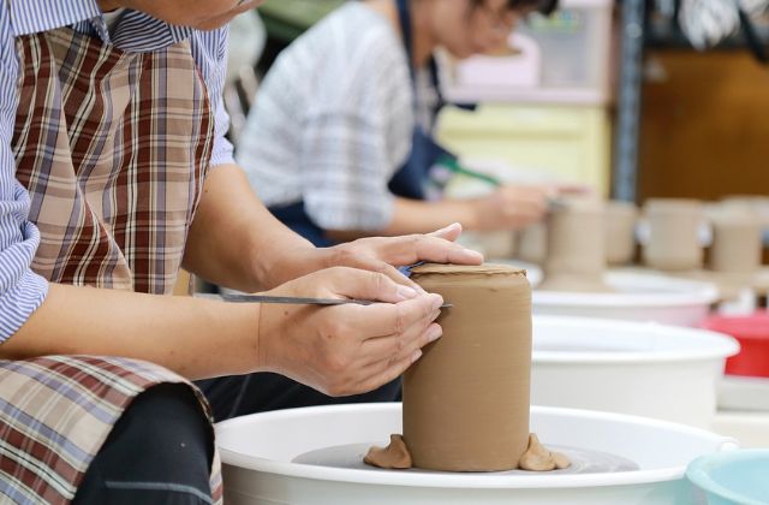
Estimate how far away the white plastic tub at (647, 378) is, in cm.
188.5
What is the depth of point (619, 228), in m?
3.727
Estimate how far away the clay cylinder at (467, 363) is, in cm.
160.5
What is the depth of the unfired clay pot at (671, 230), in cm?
347.9
